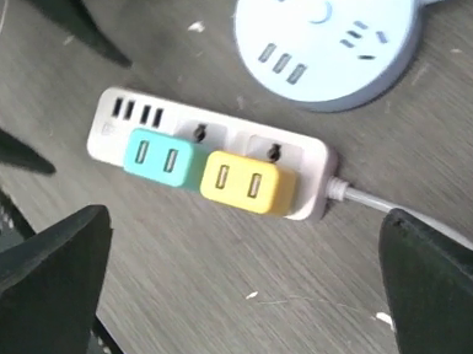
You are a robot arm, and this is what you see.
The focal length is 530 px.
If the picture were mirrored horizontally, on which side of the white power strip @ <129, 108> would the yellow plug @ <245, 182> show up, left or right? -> left
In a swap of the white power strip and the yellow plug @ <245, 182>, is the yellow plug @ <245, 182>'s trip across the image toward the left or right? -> left
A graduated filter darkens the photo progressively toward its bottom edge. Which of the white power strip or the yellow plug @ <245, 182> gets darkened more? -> the yellow plug
